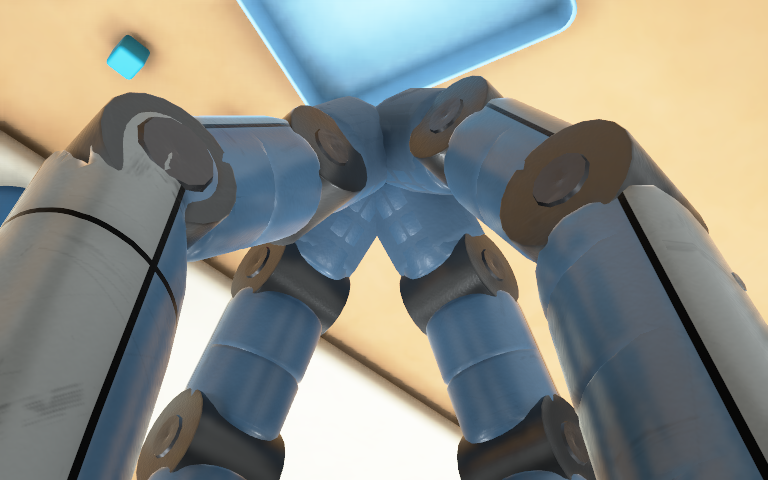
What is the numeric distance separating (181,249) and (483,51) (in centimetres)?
25.4

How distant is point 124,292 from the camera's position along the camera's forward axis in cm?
6.3

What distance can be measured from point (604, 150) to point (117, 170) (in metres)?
0.05

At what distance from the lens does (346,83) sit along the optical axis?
333mm

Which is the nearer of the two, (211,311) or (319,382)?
(211,311)

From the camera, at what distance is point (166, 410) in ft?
0.40

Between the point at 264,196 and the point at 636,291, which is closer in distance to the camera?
the point at 636,291

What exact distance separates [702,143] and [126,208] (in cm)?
34.4

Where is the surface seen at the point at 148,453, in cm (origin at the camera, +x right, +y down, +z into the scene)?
(-3.9, 3.5, 11.8)

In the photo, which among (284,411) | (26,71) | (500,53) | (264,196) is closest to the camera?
(264,196)

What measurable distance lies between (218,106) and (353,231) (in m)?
0.23

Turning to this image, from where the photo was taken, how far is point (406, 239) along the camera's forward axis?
5.17 inches

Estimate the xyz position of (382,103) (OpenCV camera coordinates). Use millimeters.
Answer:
(0, -25, 130)

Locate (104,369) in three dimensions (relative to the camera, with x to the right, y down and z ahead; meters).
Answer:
(-0.022, 0.010, 0.057)

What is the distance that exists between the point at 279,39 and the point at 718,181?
0.23m

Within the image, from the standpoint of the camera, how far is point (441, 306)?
12.9cm

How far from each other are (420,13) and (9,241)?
0.883 ft

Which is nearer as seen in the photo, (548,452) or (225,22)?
(548,452)

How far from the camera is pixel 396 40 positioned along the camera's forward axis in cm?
31.8

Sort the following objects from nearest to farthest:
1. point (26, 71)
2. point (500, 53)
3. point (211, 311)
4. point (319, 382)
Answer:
point (500, 53) → point (26, 71) → point (211, 311) → point (319, 382)

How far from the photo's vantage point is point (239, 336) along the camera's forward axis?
0.12 meters

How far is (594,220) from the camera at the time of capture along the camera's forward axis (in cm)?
7.2

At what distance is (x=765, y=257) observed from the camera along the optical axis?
0.41 metres
